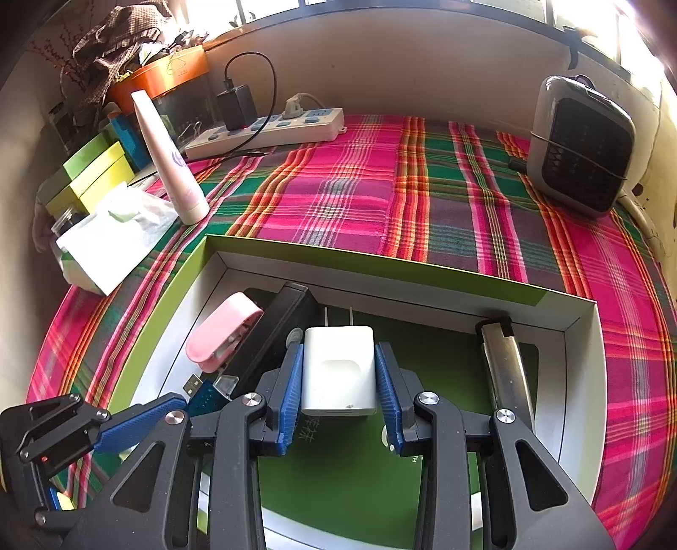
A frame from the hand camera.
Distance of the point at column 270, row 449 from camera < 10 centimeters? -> yes
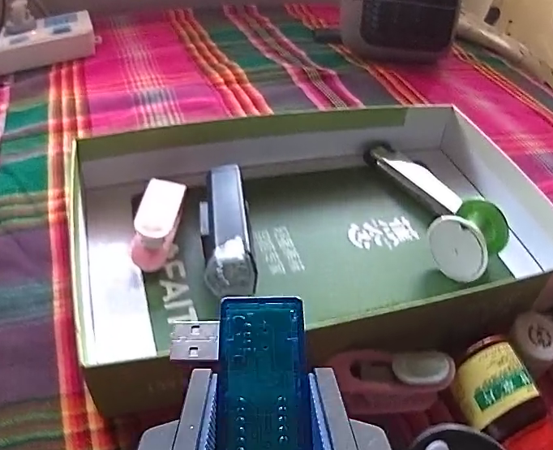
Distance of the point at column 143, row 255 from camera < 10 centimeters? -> no
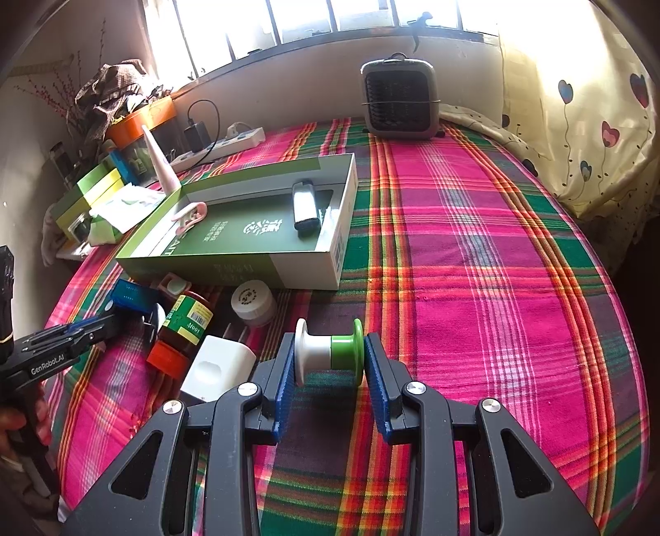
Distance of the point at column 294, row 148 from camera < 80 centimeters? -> yes
